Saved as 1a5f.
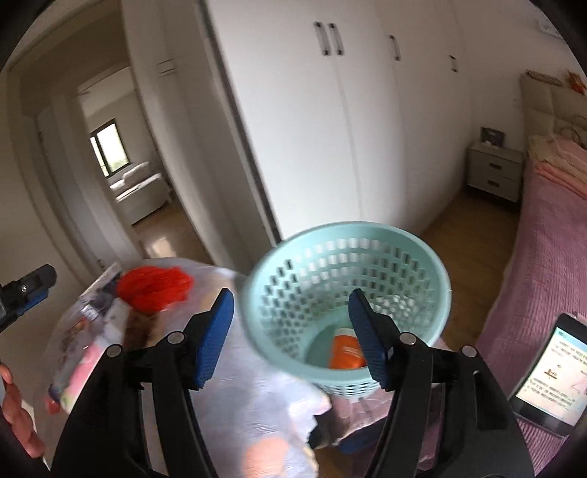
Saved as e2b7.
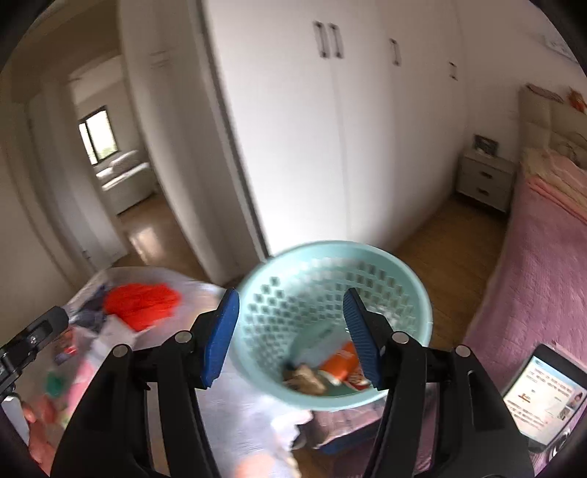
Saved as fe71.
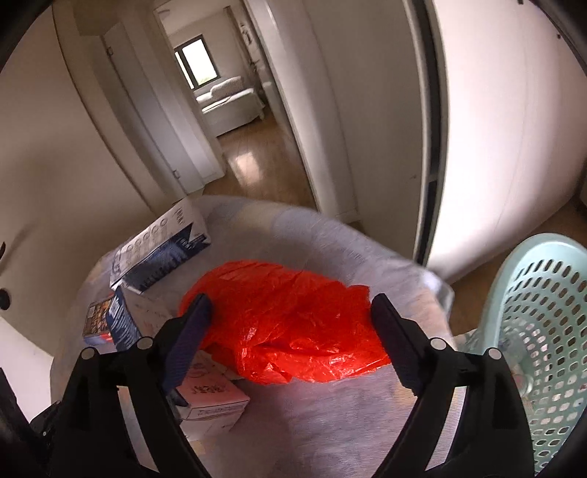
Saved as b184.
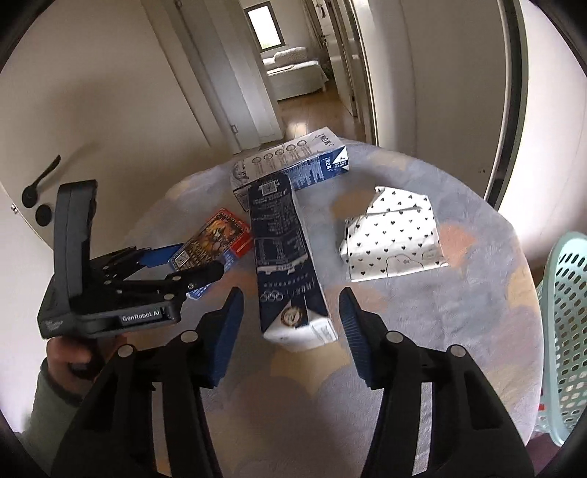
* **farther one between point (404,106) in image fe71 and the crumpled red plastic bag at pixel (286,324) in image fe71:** point (404,106) in image fe71
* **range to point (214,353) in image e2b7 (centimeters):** 7.8
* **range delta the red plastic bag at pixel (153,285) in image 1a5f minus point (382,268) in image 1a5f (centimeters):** -11.8
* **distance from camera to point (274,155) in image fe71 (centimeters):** 213.2
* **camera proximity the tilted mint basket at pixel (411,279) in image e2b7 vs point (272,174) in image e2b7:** tilted mint basket at pixel (411,279) in image e2b7
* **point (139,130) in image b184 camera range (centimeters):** 57.6
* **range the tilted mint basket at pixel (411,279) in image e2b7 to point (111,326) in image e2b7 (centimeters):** 41.5
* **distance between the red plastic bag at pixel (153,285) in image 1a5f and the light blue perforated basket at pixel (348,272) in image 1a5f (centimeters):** 33.3
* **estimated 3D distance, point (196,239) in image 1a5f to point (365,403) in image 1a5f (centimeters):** 211.7
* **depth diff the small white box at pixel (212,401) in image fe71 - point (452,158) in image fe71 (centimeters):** -22.4
